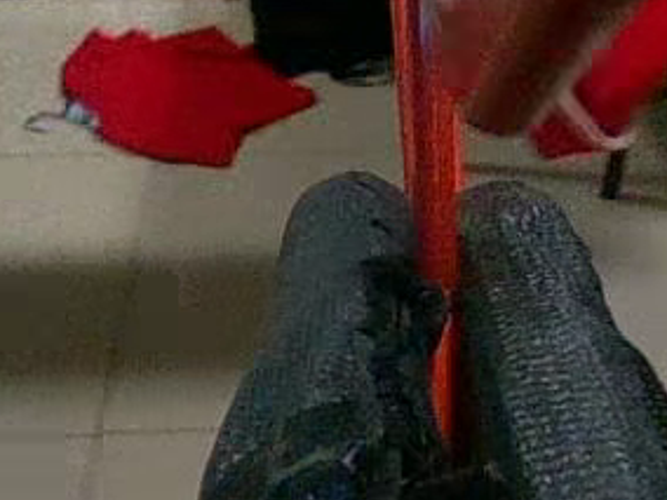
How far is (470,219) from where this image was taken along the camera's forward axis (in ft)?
0.268

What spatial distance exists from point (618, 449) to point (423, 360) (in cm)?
1.4

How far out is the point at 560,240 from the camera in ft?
0.260

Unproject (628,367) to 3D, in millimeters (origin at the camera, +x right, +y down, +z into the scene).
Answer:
(21, 8, 67)

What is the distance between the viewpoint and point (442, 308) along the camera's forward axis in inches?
2.91

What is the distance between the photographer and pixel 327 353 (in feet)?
0.220

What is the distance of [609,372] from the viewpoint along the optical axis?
6.6 centimetres

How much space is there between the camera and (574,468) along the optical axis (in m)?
0.060

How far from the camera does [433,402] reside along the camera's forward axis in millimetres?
66

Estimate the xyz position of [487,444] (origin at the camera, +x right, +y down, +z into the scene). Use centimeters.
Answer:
(1.0, 1.3, 6.4)

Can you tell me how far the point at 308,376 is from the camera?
0.216ft

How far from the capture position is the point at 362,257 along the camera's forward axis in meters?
0.076

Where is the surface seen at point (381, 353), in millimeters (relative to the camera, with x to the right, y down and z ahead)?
(3, 7, 66)
